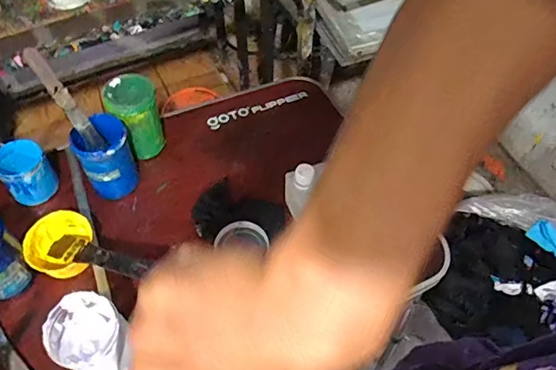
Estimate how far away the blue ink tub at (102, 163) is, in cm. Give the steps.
Opposite edges: (88, 118), (131, 193)
Real span ≈ 16.9 cm
Span in the image = √((131 - 88)² + (193 - 118)²) = 86 px
Focal length ≈ 460 px
Depth = focal length × real span / span in the image = 460 × 16.9 / 86 = 90.4 cm
